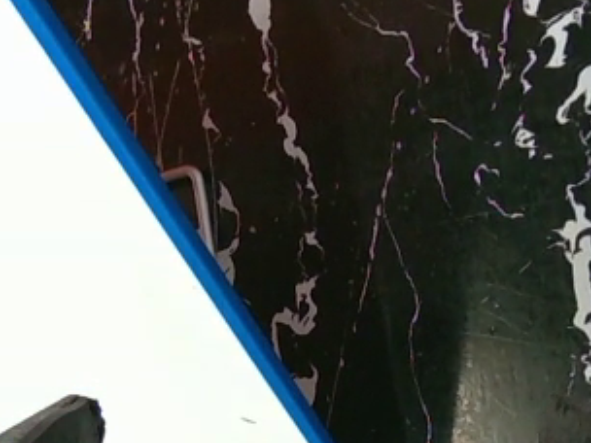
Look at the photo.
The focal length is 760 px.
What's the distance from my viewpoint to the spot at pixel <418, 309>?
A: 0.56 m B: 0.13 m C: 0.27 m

C

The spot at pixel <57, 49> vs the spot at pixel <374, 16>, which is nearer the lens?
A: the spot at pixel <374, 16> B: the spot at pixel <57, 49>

B

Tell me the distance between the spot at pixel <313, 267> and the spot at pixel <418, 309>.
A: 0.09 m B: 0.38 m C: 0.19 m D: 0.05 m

D

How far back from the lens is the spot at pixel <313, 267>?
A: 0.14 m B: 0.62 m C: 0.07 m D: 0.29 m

D

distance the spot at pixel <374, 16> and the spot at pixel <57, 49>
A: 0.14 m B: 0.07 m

A

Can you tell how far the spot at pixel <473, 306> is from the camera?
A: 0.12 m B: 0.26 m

B

